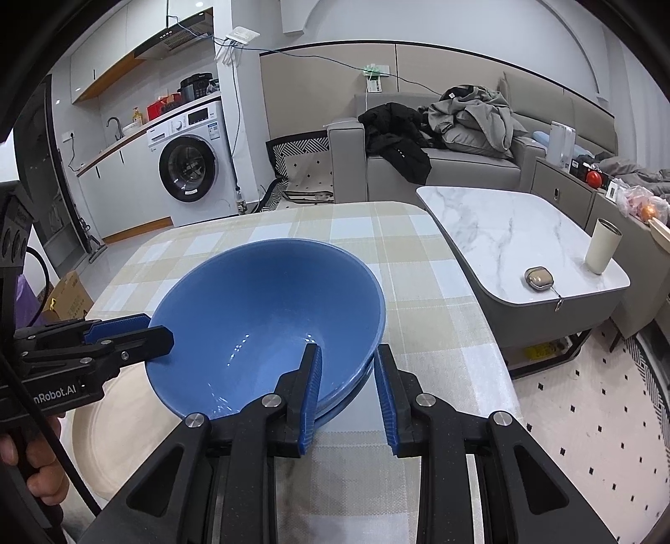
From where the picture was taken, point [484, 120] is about 129.8 cm away.
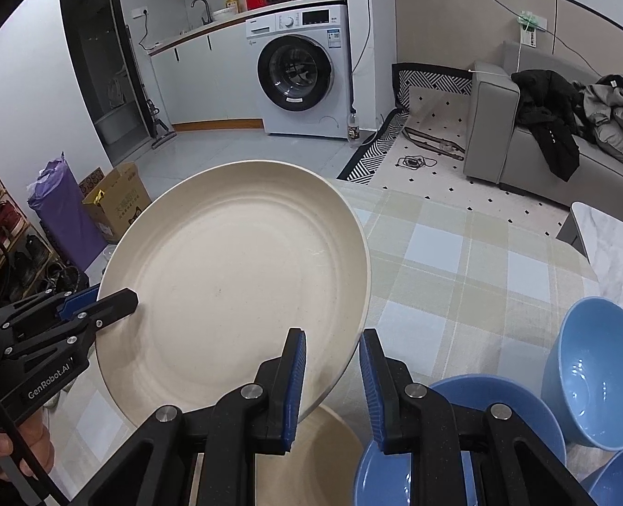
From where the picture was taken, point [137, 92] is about 217.5 cm away.
